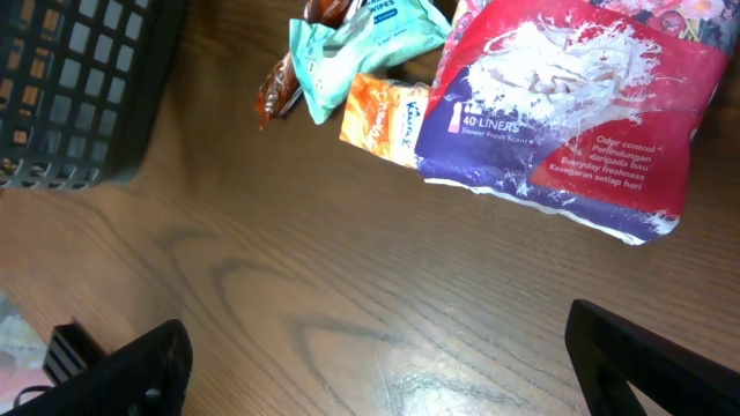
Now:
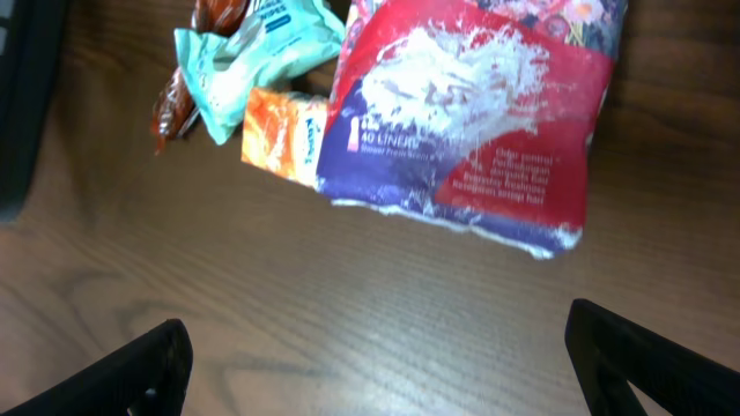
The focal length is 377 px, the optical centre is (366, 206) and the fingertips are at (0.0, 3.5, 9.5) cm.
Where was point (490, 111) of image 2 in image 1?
[596, 100]
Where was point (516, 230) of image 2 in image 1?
[609, 215]
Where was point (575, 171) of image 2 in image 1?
[677, 160]
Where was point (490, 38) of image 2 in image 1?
[600, 33]
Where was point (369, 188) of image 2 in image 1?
[465, 168]
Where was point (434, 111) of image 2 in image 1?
[537, 99]
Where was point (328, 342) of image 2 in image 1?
[404, 311]
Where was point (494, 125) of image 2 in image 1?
[598, 113]
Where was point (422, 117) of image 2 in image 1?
[524, 104]
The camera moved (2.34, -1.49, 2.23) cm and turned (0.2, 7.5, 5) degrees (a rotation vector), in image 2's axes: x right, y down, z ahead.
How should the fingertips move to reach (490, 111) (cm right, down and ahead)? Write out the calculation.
Match in image 1: (596, 100)
Lens distortion: small
Without the rotation = (596, 100) rotated by (-0.2, -7.5, -5) degrees = (524, 92)
Shift in x = 524 − 490 = 34 px
Pixels from centre = 524 − 366 = 158 px
Depth = (focal length × move right − pixels from centre × move ahead) / shift = (377 × 2.34 − 158 × 2.23) / 34 = (882.18 − 352.34) / 34 = 529.84 / 34 = 15.6 cm
Right of the camera = (x − centre x) × depth / focal length = (490 − 366) × 15.6 / 377 = 5.1 cm
Down from the camera = (y − centre y) × depth / focal length = (111 − 206) × 15.6 / 377 = -3.9 cm
Offset = (right, down, depth) − fingertips = (5.1, -3.9, 15.6) − (0.0, 3.5, 9.5) = (5.1, -7.4, 6.1) cm
If I closed now, would that point be between the fingertips? no
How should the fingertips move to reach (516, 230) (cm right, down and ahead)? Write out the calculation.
Match in image 1: (609, 215)
Lens distortion: small
Without the rotation = (609, 215) rotated by (-0.2, -7.5, -5) degrees = (544, 198)
Shift in y = 198 − 230 = -32 px
Pixels from centre = 198 − 206 = -8 px
Depth = (focal length × move down − pixels from centre × move ahead) / shift = (377 × (-1.49) − (-8) × 2.23) / (-32) = (-561.73 − (-17.84)) / (-32) = -543.89 / (-32) = 17.0 cm
Right of the camera = (x − centre x) × depth / focal length = (516 − 366) × 17.0 / 377 = 6.8 cm
Down from the camera = (y − centre y) × depth / focal length = (230 − 206) × 17.0 / 377 = 1.1 cm
Offset = (right, down, depth) − fingertips = (6.8, 1.1, 17.0) − (0.0, 3.5, 9.5) = (6.8, -2.4, 7.5) cm
If I closed now, would that point be between the fingertips? no
